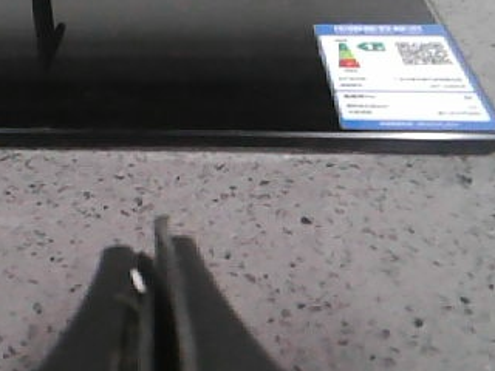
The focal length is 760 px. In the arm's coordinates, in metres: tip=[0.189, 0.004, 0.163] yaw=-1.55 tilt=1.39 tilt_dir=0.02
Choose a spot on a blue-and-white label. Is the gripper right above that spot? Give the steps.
Blue-and-white label: pixel (404, 74)
Going straight down, the gripper lands: below the picture
Error right in the picture: about 0.082 m
Error up in the picture: about 0.133 m
Picture right, in the arm's axes = (cos(yaw), sin(yaw)) = (cos(-1.55), sin(-1.55)) = (0.021, -1.000)
Picture up, in the arm's axes = (-sin(yaw), cos(yaw)) = (1.000, 0.021)
Move = error right * picture right + error up * picture up = 0.082 * (0.021, -1.000) + 0.133 * (1.000, 0.021) = (0.135, -0.079) m
Goal = tip + move = (0.189, 0.004) + (0.135, -0.079) = (0.324, -0.075) m
Distance to move = sqrt(0.135^2 + (-0.079)^2) = 0.156 m
Lined up (within 0.02 m)? 0.156 >= 0.02, so no
